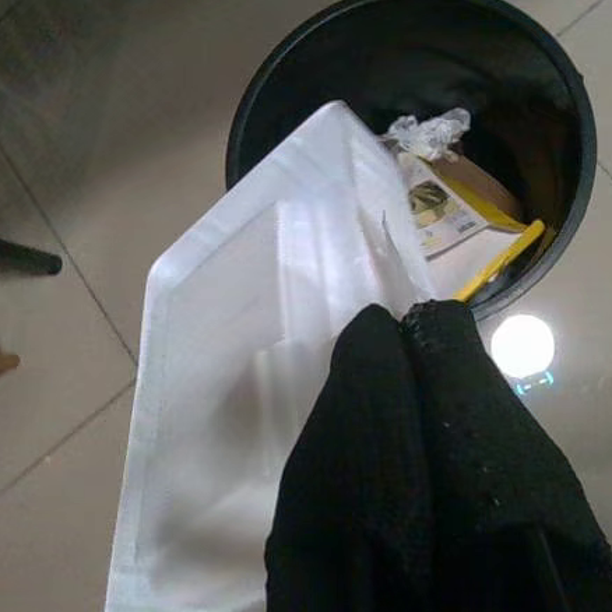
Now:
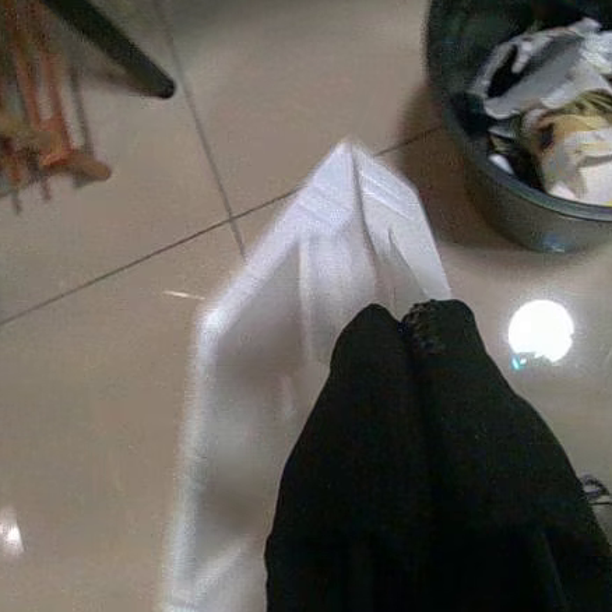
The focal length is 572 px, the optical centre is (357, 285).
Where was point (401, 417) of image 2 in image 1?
on the gripper
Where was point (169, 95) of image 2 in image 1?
[57, 270]
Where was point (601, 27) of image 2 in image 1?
[419, 118]
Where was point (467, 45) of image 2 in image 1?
hidden
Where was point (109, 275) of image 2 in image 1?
[40, 459]
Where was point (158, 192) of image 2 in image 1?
[68, 365]
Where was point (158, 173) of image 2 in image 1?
[64, 347]
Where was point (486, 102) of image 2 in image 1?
hidden
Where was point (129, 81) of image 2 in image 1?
[16, 266]
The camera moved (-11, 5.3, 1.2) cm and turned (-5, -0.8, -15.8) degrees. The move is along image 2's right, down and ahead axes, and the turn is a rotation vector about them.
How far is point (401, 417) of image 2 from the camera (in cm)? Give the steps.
In image 1: it moves with the camera, so can't triangulate
Depth ≈ 6.7 cm
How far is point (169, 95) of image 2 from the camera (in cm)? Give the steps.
In image 1: (57, 270)
Lens distortion: small
With the camera's turn undone = (57, 270) rotated by (5, 0.8, 15.8) degrees = (86, 140)
Shift in x = 86 − 169 = -83 px
Pixels from centre = 86 − 357 = -271 px
Depth = (focal length × move right − pixels from centre × move ahead) / shift = (572 × (-11) − (-271) × 1.2) / (-83) = (-6292 − (-325.2)) / (-83) = -5966.8 / (-83) = 71.9 cm
